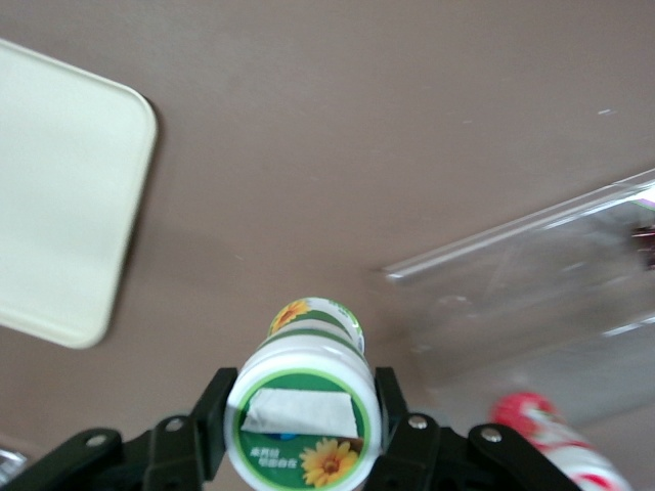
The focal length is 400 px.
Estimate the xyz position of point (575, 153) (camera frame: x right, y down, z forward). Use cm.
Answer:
(22.7, -8.6, 36.5)

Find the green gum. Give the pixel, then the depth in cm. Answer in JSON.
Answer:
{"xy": [303, 409], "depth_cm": 12.8}

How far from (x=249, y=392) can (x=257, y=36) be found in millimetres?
328

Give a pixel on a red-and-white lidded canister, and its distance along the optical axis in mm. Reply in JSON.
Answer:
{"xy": [549, 435], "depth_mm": 266}

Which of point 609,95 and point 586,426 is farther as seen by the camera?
point 586,426

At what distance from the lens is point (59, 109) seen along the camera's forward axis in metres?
0.366

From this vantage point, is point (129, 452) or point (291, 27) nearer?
point (129, 452)

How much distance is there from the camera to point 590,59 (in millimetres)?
349

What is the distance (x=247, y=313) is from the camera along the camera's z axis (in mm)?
405

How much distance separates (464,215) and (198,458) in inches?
13.31

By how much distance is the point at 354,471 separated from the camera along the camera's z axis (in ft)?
0.429

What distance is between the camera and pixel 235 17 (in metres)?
0.349

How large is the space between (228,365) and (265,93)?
0.909 ft

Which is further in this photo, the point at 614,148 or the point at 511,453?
the point at 614,148

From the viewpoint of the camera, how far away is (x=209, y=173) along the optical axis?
37.7 centimetres

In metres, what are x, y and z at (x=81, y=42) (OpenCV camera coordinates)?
(-0.228, -0.186, 0.356)

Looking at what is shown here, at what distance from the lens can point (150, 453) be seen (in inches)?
3.69

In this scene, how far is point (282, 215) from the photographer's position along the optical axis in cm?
38.4

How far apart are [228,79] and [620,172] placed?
0.375 meters
